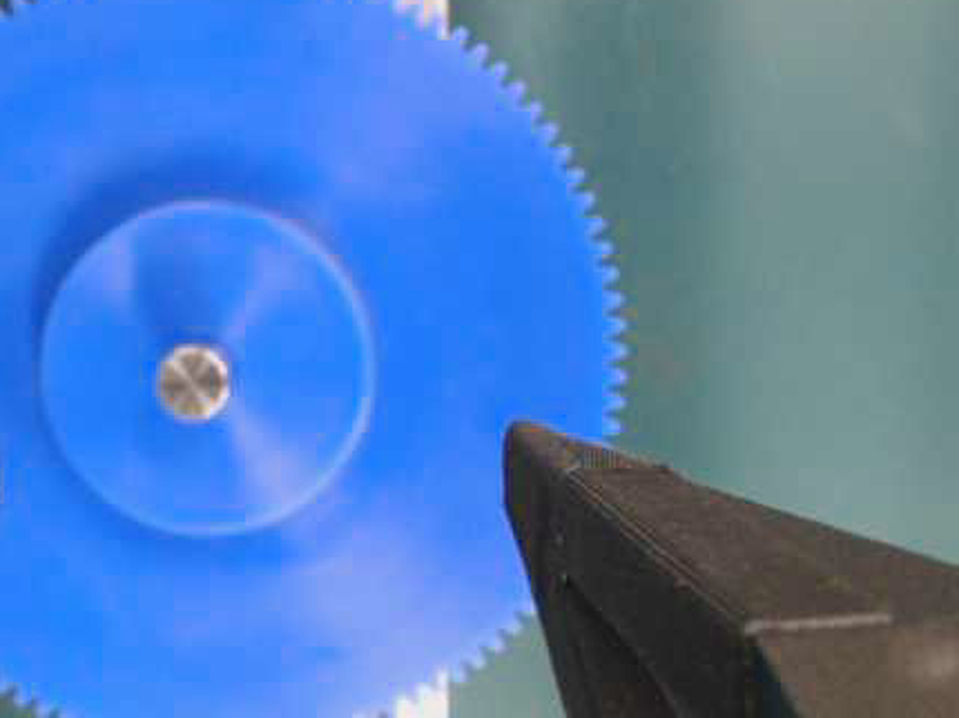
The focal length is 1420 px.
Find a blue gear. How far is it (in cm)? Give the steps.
Pixel: (224, 152)
Edge pixels: (8, 14), (439, 671)
Size in pixels = sqrt((439 - 8)^2 + (671 - 14)^2) = 786 px
True size ≈ 14.4 cm
Depth = focal length * true size / size in pixels = 1420 * 14.4 / 786 = 26.0 cm
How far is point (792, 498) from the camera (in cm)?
31.7
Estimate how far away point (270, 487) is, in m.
0.254
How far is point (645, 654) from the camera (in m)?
0.119
